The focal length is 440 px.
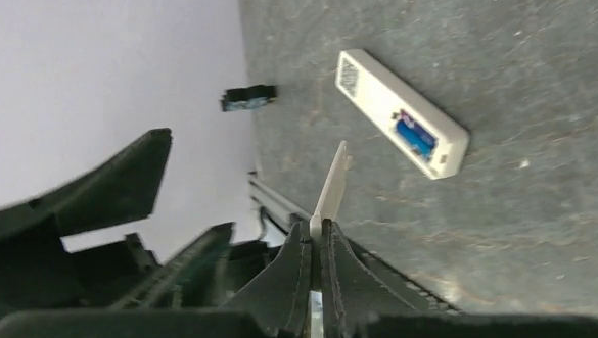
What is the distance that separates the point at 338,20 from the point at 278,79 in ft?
0.610

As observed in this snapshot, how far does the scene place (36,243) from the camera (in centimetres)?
25.3

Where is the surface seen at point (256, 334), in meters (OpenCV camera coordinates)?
(-0.004, 0.015, 0.039)

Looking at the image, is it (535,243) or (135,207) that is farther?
(135,207)

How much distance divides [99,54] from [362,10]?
46.4cm

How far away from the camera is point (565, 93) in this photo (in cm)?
21.9

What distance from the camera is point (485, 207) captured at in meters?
0.284

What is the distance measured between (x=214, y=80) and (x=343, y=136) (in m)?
0.364

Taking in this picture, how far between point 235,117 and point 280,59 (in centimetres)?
21.6

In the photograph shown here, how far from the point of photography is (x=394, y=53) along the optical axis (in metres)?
0.347

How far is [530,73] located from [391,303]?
207mm

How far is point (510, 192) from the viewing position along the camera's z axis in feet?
0.863

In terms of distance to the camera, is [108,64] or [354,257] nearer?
[354,257]

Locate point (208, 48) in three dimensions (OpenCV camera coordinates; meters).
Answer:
(-0.146, -0.195, 0.728)

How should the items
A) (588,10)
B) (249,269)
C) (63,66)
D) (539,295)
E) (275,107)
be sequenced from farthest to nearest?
(63,66)
(275,107)
(249,269)
(539,295)
(588,10)

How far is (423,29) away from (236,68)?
1.587ft

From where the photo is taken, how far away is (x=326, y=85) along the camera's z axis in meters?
0.465

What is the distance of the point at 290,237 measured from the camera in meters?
0.124

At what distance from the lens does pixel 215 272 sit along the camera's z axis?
228 millimetres

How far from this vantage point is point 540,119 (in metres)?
0.235

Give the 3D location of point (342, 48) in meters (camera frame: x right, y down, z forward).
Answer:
(0.042, -0.115, 0.421)

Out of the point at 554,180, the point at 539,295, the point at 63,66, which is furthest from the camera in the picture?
the point at 63,66
